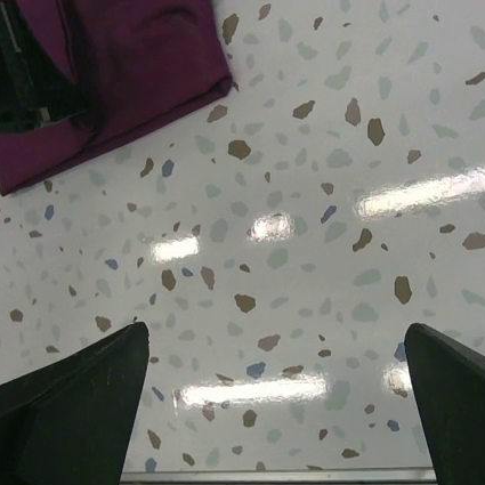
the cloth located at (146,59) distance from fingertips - 0.326 m
